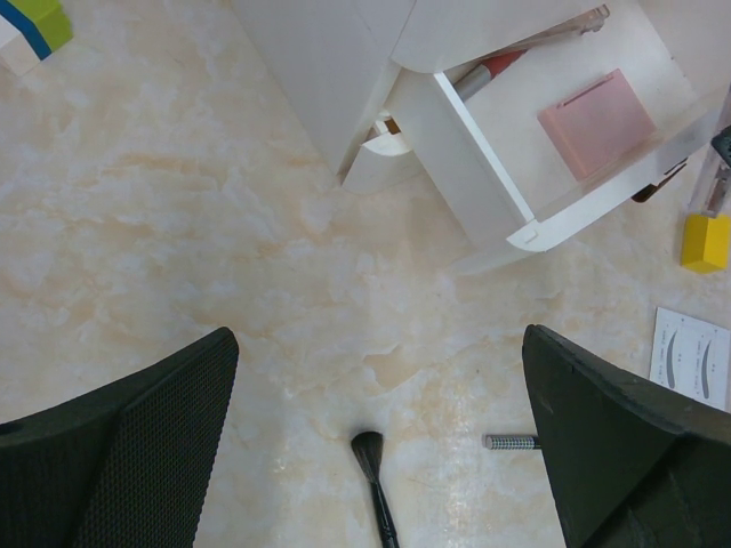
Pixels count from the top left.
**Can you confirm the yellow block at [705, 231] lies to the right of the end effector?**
yes

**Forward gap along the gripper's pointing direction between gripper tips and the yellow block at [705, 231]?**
roughly 22.7 cm

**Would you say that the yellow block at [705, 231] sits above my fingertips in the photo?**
yes

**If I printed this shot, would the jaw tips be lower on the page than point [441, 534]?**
no

